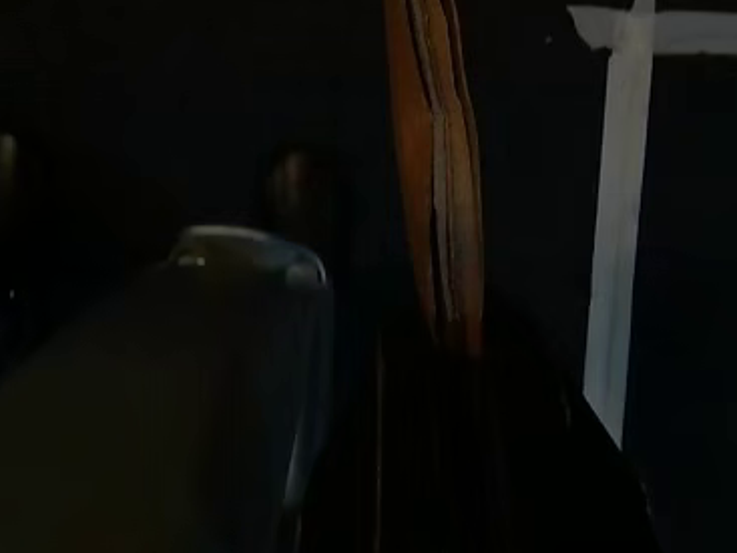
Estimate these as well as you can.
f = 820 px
spatial distance pixel [519, 113] to pixel [428, 260] (inches) = 21.4
spatial distance pixel [659, 348] to pixel [113, 79] (inches) = 18.7
spatial distance pixel [567, 113] to pixel [533, 169] (inches) = 2.0
pixel [428, 260] depth (inches) = 3.3
